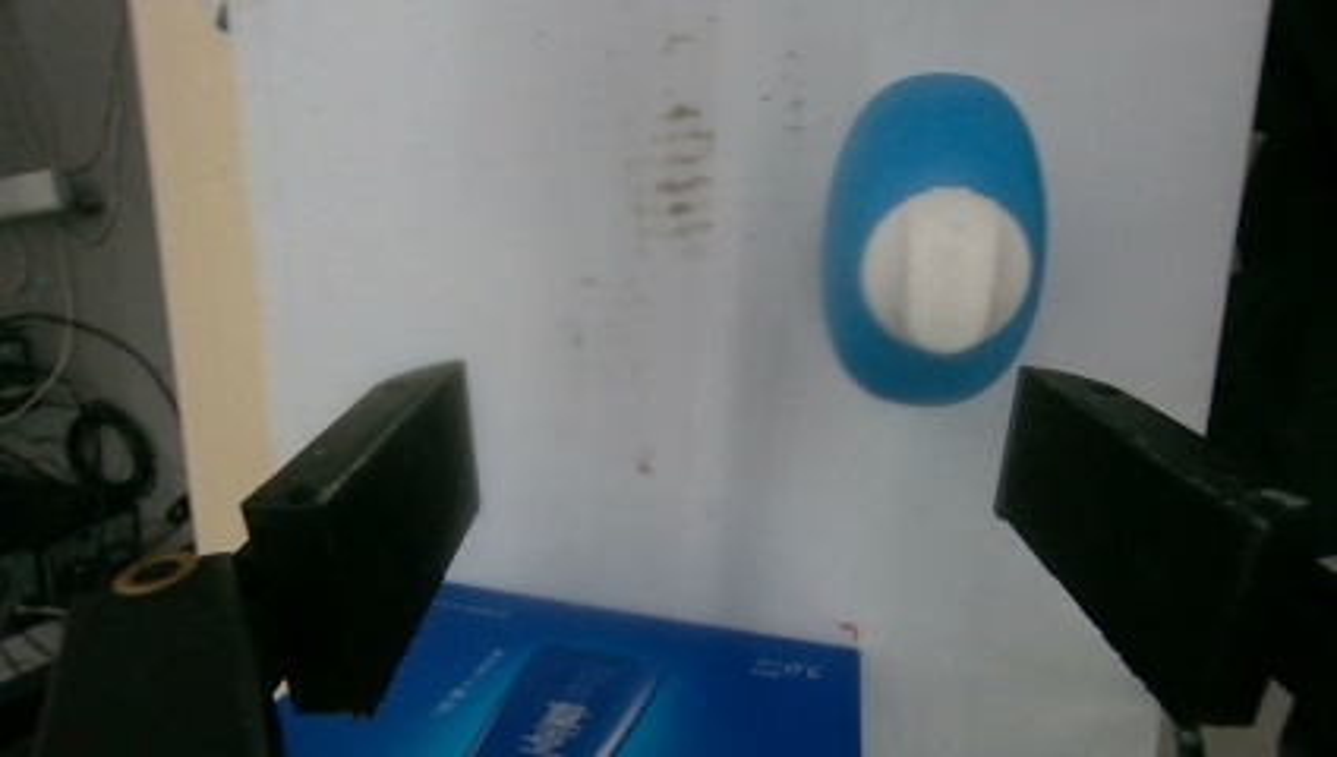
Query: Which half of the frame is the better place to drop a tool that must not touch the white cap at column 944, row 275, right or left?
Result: left
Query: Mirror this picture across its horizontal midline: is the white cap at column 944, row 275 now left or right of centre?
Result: right
